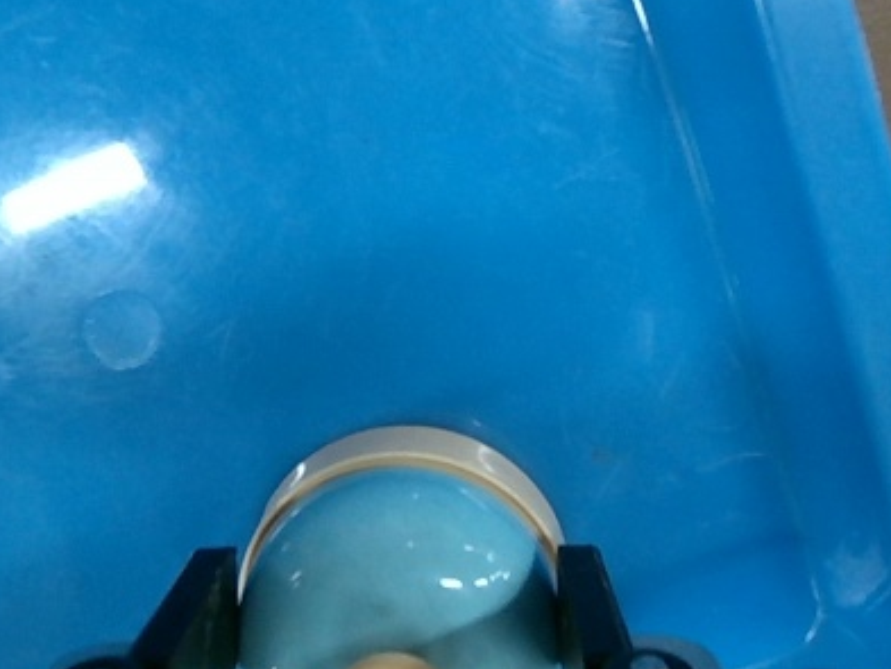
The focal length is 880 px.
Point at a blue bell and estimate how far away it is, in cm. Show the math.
Location: (397, 620)
Opposite edges: (241, 614), (554, 614)
Size in pixels = 554 - 241 = 313 px
True size ~ 5.2 cm
Distance from the camera = focal length * true size / size in pixels = 880 * 5.2 / 313 = 14.6 cm
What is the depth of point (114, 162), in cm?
16.6
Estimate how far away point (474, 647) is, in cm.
13.5
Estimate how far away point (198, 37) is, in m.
0.16
